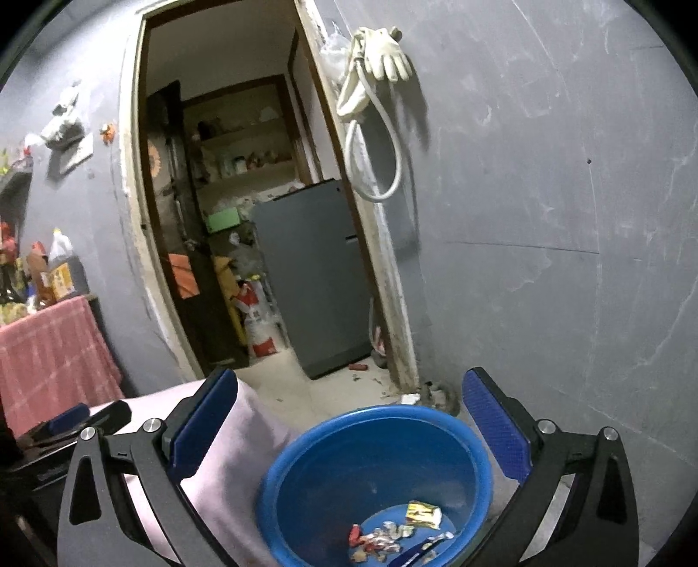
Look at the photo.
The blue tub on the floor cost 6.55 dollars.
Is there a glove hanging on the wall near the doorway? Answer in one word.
Yes
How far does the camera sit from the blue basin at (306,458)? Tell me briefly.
It's 32.5 cm away.
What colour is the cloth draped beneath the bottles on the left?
The cloth under the bottles is pinkish red with a checked pattern.
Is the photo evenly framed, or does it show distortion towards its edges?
It shows wide-angle distortion, with dark curved corners.
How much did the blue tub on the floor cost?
6.55 dollars
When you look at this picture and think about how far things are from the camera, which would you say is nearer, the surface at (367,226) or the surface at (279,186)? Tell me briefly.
It looks like the surface at (367,226) is nearer.
